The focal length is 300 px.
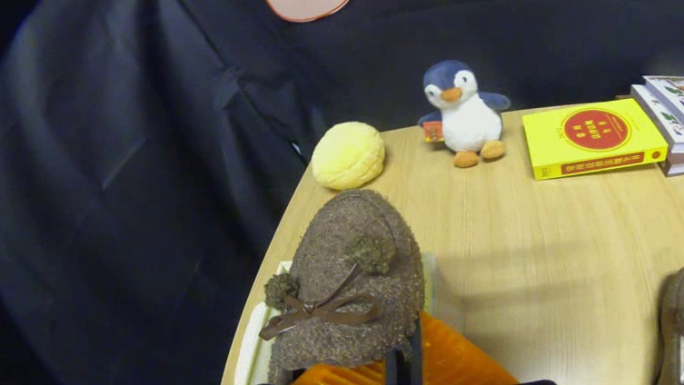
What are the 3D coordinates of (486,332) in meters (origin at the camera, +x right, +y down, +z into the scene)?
(0.177, 0.212, 0.313)

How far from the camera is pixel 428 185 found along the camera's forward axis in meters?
0.562

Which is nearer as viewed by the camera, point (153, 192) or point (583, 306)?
point (583, 306)

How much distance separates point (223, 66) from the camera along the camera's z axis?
92.4cm

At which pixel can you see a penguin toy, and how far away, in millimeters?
(464, 113), 505 millimeters

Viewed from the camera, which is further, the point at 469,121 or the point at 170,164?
the point at 170,164

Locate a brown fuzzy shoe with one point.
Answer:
[348,291]

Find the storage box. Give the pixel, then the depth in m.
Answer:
(255,345), 0.278 m

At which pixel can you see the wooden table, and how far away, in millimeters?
(557,254), 337 millimeters

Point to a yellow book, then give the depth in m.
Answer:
[593,138], 0.377 m

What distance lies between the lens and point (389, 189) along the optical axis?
60.9 centimetres

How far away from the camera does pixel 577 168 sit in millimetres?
385

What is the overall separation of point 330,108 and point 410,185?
1.811 feet

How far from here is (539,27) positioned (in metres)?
0.477

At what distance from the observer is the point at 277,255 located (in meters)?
0.638

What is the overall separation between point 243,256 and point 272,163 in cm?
41.8

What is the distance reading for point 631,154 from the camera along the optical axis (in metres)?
0.313

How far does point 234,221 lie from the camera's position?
1.121 metres

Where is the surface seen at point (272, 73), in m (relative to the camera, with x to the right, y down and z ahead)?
(-0.262, -0.471, 0.950)

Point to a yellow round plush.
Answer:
(348, 154)

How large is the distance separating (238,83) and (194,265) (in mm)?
717

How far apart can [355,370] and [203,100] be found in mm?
1067

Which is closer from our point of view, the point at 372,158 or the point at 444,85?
the point at 444,85
